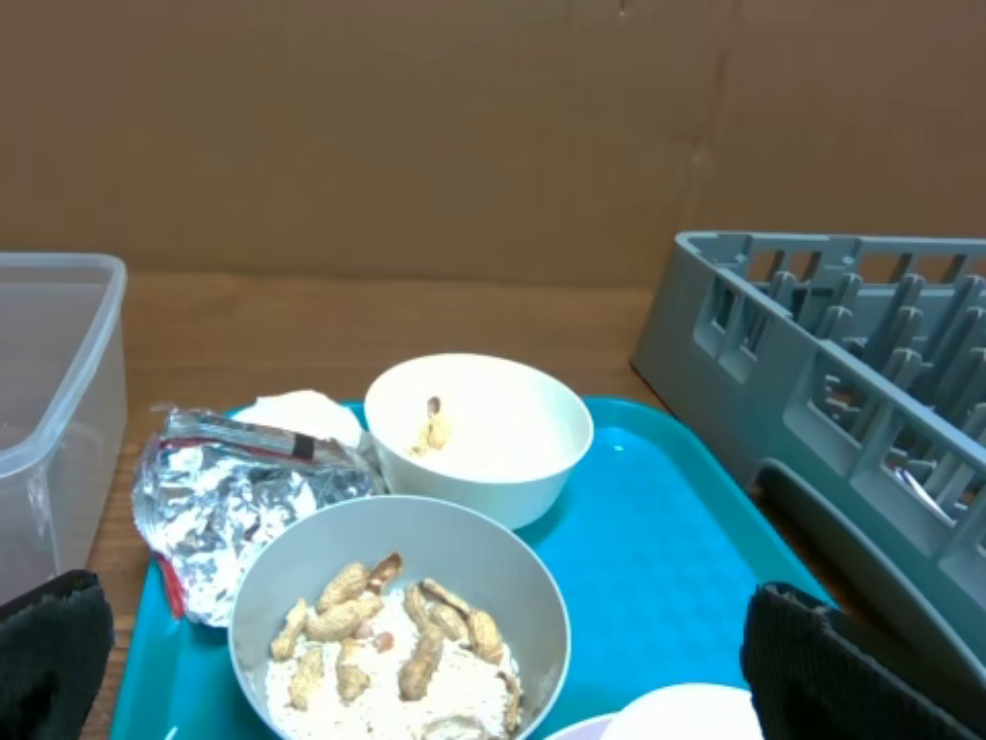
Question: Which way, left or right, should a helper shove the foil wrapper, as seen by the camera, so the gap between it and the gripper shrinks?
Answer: right

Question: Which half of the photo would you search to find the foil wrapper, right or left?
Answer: left

